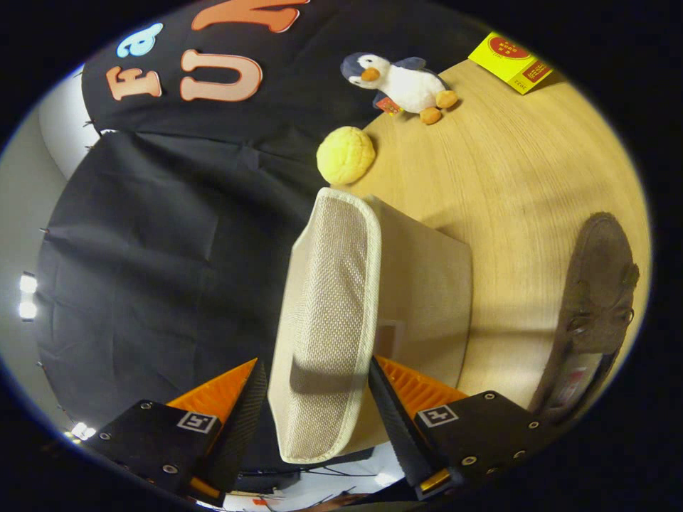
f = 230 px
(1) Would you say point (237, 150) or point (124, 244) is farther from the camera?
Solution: Point (237, 150).
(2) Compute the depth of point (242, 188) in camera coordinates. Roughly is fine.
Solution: 41 in.
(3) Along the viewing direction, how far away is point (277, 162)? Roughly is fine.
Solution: 41 in.
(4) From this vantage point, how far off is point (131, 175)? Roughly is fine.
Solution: 29 in.
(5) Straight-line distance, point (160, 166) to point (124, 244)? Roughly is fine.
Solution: 19 in.
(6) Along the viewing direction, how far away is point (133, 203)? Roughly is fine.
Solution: 29 in.
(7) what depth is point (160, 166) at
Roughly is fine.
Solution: 32 in.
